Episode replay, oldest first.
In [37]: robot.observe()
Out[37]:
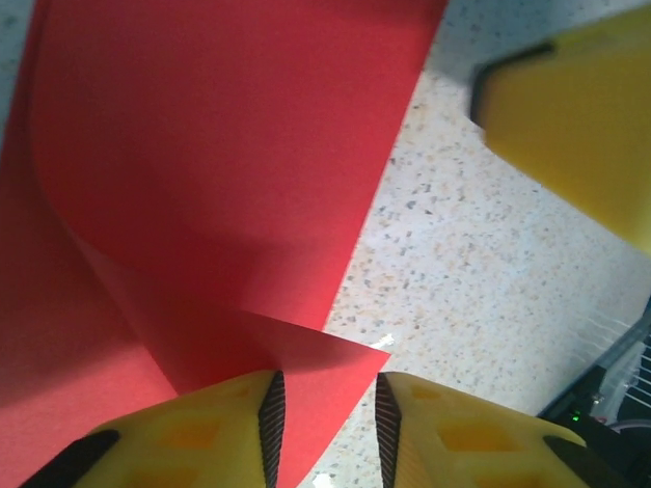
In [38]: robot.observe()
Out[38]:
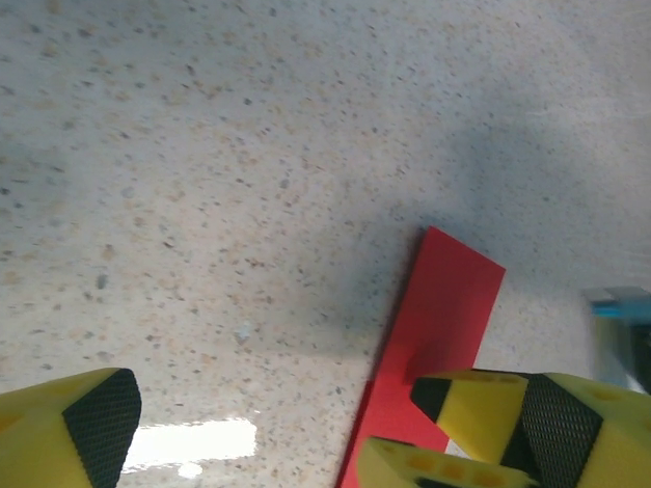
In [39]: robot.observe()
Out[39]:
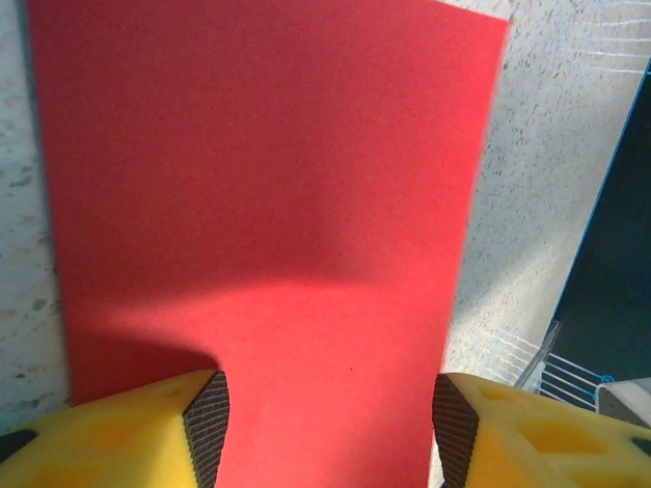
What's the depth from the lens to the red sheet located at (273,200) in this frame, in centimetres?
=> 9.0
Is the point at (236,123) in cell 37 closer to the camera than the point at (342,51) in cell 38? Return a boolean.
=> true
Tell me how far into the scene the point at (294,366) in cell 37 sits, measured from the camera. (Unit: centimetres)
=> 11.5
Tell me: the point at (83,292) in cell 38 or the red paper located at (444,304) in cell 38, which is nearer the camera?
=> point at (83,292) in cell 38
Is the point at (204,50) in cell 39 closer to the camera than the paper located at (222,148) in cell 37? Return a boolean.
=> true
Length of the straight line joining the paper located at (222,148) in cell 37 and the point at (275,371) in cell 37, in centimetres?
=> 5.3
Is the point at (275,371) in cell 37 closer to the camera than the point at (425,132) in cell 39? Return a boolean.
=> true
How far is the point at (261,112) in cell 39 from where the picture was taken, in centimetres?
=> 8.1
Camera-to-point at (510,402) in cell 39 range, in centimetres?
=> 7.3
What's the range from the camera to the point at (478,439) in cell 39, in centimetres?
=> 6.9
